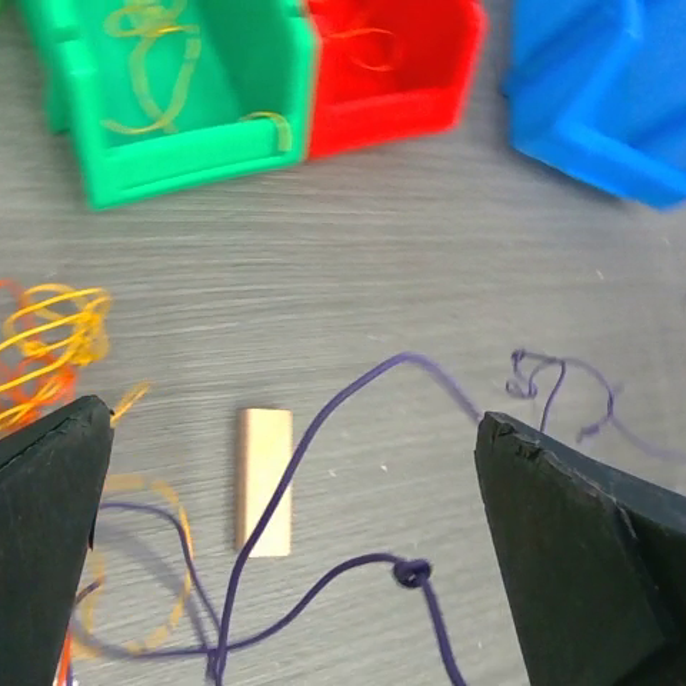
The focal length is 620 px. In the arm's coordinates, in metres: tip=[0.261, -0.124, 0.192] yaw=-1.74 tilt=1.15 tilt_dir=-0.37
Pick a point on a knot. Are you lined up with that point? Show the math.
Knot: pixel (412, 570)
Going straight down, the gripper lands at: (146, 459)
Error right in the image ≈ 0.157 m
Error up in the image ≈ -0.060 m
Image right, in the arm's axes = (cos(yaw), sin(yaw)) = (cos(-1.74), sin(-1.74)) = (-0.168, -0.986)
Image up, in the arm's axes = (-sin(yaw), cos(yaw)) = (0.986, -0.168)
Move = error right * image right + error up * image up = 0.157 * (-0.168, -0.986) + (-0.060) * (0.986, -0.168) = (-0.086, -0.145) m
New position = tip + move = (0.261, -0.124) + (-0.086, -0.145) = (0.175, -0.269) m
Length of the move = sqrt((-0.086)^2 + (-0.145)^2) = 0.169 m
Lined up (within 0.02 m)? 0.169 >= 0.02, so no
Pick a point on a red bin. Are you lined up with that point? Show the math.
Red bin: pixel (399, 46)
Going straight down, the gripper lands at: (146, 459)
Error right in the image ≈ 0.141 m
Error up in the image ≈ 0.269 m
Image right, in the arm's axes = (cos(yaw), sin(yaw)) = (cos(-1.74), sin(-1.74)) = (-0.168, -0.986)
Image up, in the arm's axes = (-sin(yaw), cos(yaw)) = (0.986, -0.168)
Move = error right * image right + error up * image up = 0.141 * (-0.168, -0.986) + 0.269 * (0.986, -0.168) = (0.242, -0.184) m
New position = tip + move = (0.261, -0.124) + (0.242, -0.184) = (0.503, -0.308) m
Length of the move = sqrt(0.242^2 + (-0.184)^2) = 0.304 m
Lined up (within 0.02 m)? 0.304 >= 0.02, so no
